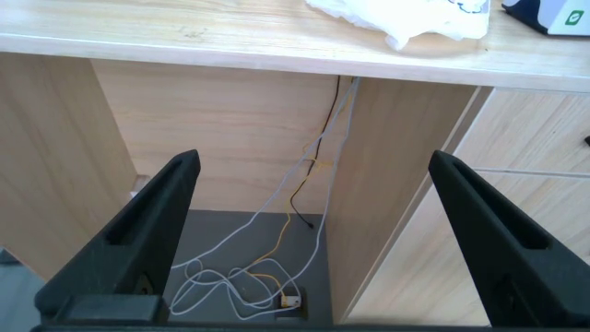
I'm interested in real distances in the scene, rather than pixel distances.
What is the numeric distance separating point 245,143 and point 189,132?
183 mm

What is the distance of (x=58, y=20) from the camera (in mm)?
318

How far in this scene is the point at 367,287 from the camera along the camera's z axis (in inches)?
28.49

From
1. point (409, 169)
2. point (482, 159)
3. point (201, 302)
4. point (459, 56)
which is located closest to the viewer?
point (459, 56)

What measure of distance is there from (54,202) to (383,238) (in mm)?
748

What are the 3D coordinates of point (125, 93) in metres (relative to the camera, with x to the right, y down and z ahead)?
(-0.495, -0.223, 0.895)

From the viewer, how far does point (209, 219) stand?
1257 millimetres

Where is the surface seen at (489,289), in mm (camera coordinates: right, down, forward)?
(60, 37, 95)

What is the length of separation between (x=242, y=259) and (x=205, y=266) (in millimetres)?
139

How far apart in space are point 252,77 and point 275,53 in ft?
1.927

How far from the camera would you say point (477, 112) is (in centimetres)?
35.4

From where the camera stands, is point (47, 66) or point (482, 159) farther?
point (47, 66)

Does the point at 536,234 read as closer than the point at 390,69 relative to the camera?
Yes

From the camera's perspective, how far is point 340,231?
3.254 ft

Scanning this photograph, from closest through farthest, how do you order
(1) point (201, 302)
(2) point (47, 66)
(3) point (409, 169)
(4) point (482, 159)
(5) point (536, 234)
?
1. (5) point (536, 234)
2. (4) point (482, 159)
3. (3) point (409, 169)
4. (2) point (47, 66)
5. (1) point (201, 302)

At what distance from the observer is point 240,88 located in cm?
87.7

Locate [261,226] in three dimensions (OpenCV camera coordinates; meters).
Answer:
(-0.139, 0.228, 1.248)

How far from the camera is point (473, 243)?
0.105 m

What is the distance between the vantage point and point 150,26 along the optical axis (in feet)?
1.067

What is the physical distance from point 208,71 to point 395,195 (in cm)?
59.9

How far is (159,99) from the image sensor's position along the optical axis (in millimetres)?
907

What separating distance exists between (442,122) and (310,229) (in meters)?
0.890

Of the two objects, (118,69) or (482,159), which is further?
(118,69)
